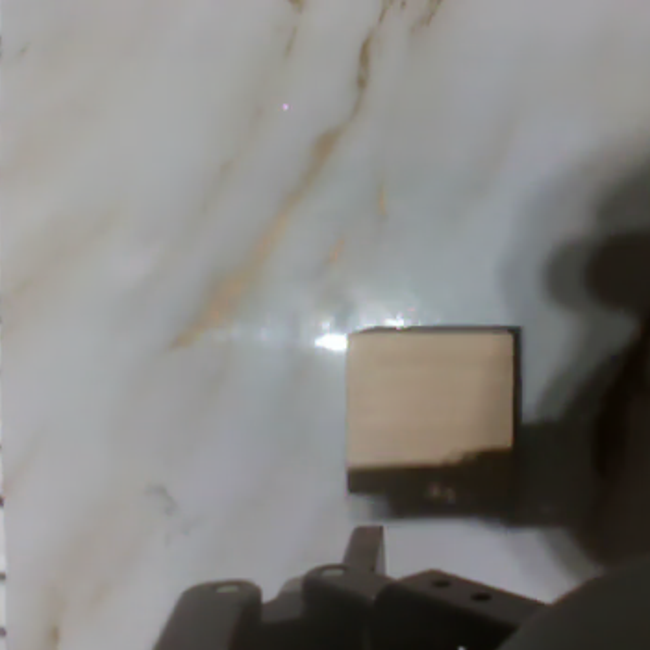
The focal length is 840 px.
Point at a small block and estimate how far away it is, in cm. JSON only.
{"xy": [430, 376], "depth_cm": 24.8}
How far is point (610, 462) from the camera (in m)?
0.294
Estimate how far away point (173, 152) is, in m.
0.299
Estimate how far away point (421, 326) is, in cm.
29.7
